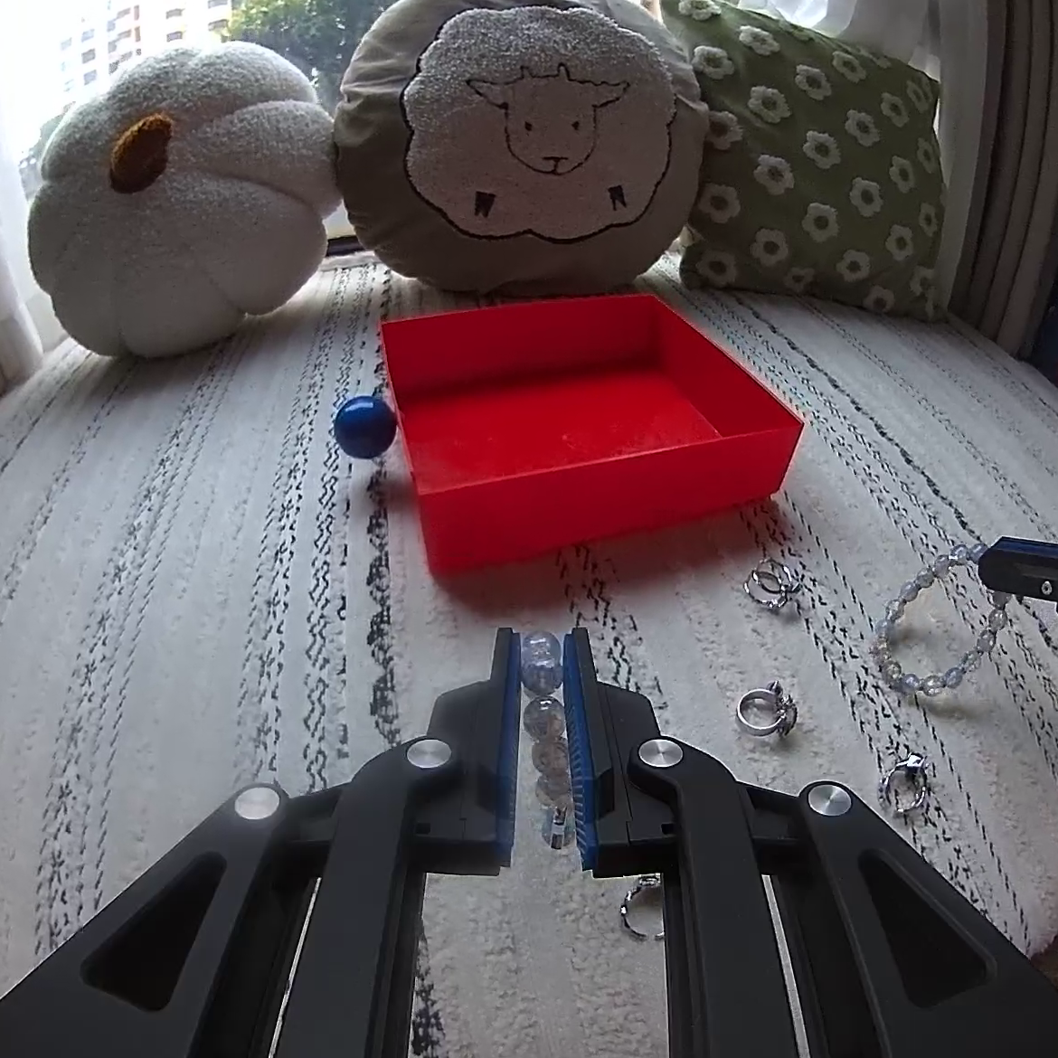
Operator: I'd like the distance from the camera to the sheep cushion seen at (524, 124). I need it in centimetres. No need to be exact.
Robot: Somewhere near 38 centimeters.
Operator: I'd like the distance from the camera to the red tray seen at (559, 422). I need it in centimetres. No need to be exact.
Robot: Somewhere near 34 centimeters.
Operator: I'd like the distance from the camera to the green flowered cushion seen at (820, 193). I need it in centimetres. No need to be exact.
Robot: Somewhere near 46 centimeters.
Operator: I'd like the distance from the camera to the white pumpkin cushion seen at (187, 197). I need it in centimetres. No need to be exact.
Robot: Somewhere near 34 centimeters.
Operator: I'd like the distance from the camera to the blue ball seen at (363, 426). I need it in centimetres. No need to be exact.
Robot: Somewhere near 27 centimeters.
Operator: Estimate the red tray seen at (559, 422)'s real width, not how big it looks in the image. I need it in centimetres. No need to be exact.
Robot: Just about 21 centimeters.
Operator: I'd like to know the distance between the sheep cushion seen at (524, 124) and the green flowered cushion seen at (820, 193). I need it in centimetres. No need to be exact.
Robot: Somewhere around 32 centimeters.
